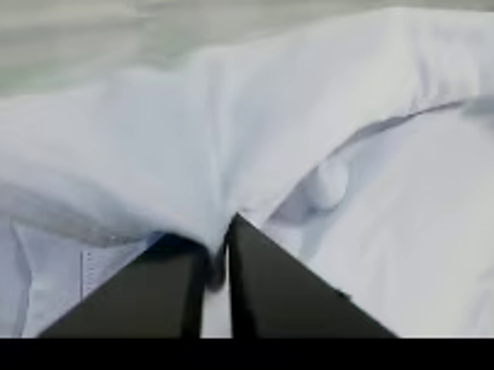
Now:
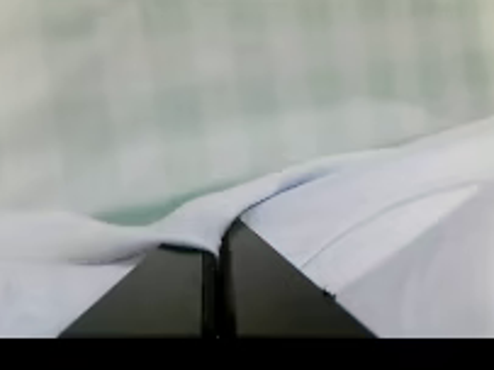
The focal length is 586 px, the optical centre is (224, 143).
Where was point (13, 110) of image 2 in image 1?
out of view
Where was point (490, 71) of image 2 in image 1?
out of view
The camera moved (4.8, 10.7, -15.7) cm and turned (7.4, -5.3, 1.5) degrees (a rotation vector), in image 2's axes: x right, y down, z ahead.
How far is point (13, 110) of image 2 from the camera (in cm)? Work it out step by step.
In image 1: out of view, so can't triangulate
Depth by eye ≈ 38.2 cm
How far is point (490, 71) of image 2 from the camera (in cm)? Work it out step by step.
In image 1: out of view, so can't triangulate
Depth by eye ≈ 67.1 cm
